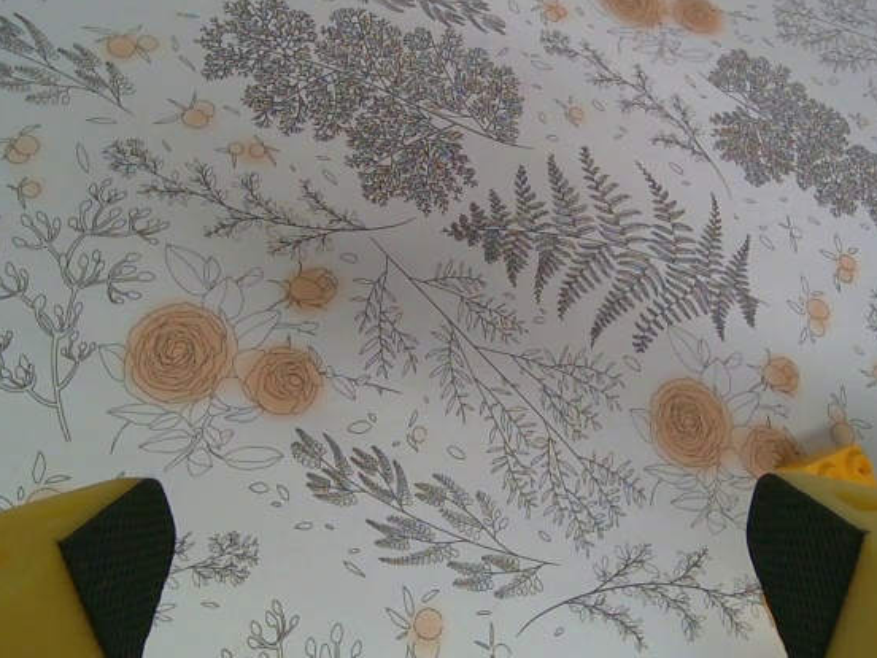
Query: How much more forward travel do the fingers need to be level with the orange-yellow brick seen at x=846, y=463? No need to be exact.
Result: 13 centimeters
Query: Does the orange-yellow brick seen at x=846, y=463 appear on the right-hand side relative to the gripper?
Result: yes
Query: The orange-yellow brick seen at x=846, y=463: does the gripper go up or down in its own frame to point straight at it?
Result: down
